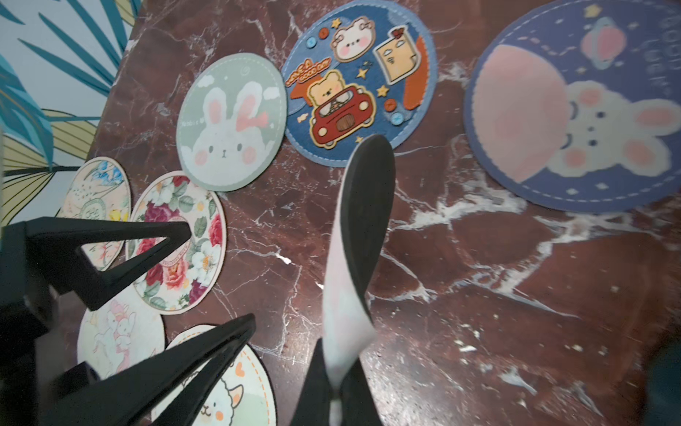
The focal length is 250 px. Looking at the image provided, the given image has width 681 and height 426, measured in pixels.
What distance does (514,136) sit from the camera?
225mm

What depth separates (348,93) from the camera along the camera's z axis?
0.275 m

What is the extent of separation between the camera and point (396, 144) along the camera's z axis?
0.830ft

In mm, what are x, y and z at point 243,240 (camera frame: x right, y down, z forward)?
(-118, 31, 298)

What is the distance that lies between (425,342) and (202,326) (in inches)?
10.14

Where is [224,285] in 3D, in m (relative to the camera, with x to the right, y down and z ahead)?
(-0.143, 0.083, 0.300)

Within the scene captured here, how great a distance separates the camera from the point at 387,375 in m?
0.237

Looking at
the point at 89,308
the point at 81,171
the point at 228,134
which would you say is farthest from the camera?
the point at 81,171

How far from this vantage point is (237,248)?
0.983ft

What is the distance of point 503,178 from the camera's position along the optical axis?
8.83 inches

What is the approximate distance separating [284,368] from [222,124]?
0.289m

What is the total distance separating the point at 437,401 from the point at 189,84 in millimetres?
470

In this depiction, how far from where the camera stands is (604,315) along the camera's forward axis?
0.197 meters

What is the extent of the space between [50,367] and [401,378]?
23.9 cm

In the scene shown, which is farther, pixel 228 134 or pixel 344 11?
pixel 228 134

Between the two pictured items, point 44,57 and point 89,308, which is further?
point 44,57

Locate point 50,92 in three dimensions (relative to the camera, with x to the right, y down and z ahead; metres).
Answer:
(-0.483, -0.187, 0.391)

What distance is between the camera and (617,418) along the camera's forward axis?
190 mm

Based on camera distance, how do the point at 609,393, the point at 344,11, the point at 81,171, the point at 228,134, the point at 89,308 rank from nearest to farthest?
the point at 89,308, the point at 609,393, the point at 344,11, the point at 228,134, the point at 81,171

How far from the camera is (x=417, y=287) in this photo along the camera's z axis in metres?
0.237

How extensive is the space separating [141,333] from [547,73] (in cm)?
53.5

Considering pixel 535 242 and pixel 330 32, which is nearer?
pixel 535 242

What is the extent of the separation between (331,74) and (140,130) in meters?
0.316
